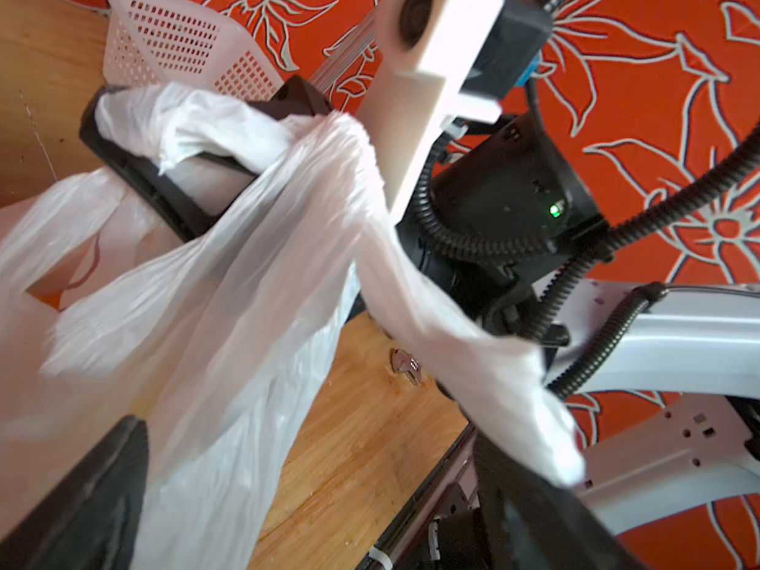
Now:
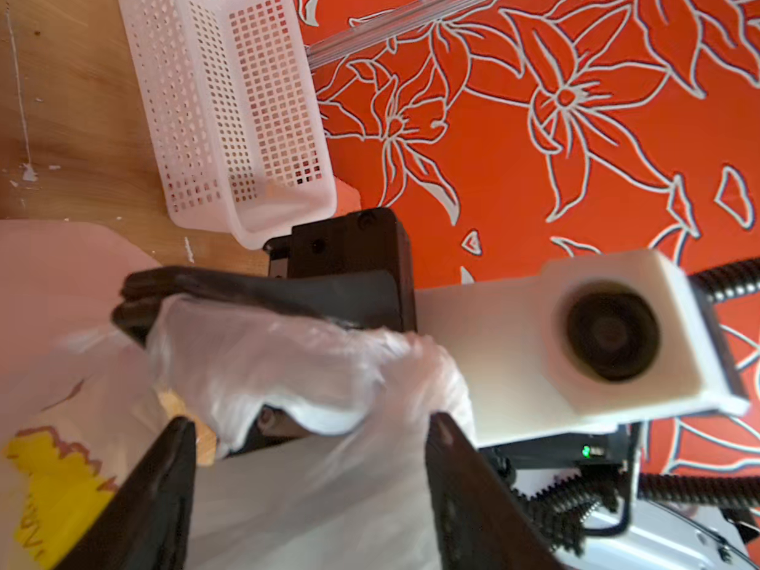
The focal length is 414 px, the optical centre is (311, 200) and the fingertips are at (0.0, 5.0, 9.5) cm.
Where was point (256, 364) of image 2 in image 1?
[169, 108]
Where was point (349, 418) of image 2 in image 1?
[266, 148]
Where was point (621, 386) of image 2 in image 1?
[420, 40]
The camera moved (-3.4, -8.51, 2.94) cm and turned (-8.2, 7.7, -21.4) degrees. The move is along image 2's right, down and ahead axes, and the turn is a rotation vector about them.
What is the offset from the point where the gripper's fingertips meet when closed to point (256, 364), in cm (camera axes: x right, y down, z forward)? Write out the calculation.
Same point in image 1: (169, 108)
Lens distortion: small
Without the rotation = (169, 108) rotated by (8.2, -7.7, 21.4) degrees = (156, -25)
Parallax in y = -25 - 364 = -389 px
Pixels from centre = -25 - 200 = -225 px
Depth = (focal length * move down - pixels from centre * move ahead) / parallax = (414 * (-8.51) - (-225) * 2.94) / (-389) = (-3523.14 - (-661.5)) / (-389) = -2861.64 / (-389) = 7.4 cm
Right of the camera: about -1.0 cm
Down from the camera: about 2.7 cm
From the fingertips = (right, down, depth) - fingertips = (-1.0, 2.7, 7.4) - (0.0, 5.0, 9.5) = (-1.0, -2.3, -2.1) cm
Between the fingers? no
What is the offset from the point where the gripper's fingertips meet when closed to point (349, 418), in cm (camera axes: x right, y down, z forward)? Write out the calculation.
Same point in image 1: (266, 148)
Lens distortion: small
Without the rotation = (266, 148) rotated by (8.2, -7.7, 21.4) degrees = (242, 61)
Parallax in y = 61 - 418 = -357 px
Pixels from centre = 61 - 200 = -139 px
Depth = (focal length * move down - pixels from centre * move ahead) / parallax = (414 * (-8.51) - (-139) * 2.94) / (-357) = (-3523.14 - (-408.66)) / (-357) = -3114.48 / (-357) = 8.7 cm
Right of the camera: about 0.8 cm
Down from the camera: about 4.3 cm
From the fingertips = (right, down, depth) - fingertips = (0.8, 4.3, 8.7) - (0.0, 5.0, 9.5) = (0.8, -0.7, -0.8) cm
Between the fingers? maybe
